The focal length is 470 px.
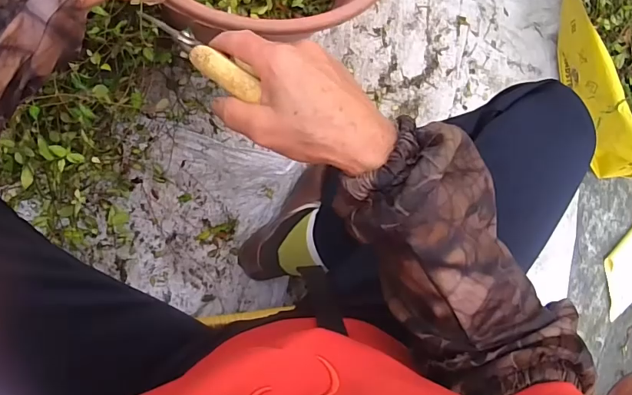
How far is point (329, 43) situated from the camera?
2.217 ft

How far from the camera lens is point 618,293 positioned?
846mm

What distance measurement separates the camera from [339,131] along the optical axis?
0.913 ft

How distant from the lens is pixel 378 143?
28.4cm

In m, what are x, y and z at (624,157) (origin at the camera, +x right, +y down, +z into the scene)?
(0.575, -0.073, 0.731)

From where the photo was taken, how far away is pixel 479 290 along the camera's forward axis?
0.303m

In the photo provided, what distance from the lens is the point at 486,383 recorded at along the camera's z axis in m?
0.288

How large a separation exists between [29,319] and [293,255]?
308mm

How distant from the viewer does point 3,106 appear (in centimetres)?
22.4

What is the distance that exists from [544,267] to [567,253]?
7.3 cm

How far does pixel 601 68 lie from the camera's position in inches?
25.64

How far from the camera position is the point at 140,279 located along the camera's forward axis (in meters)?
0.631

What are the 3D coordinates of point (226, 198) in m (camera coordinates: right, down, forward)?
(-0.124, 0.001, 0.649)

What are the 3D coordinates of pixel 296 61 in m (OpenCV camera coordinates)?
(-0.010, -0.082, 0.279)

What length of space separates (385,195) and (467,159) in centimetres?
8.4
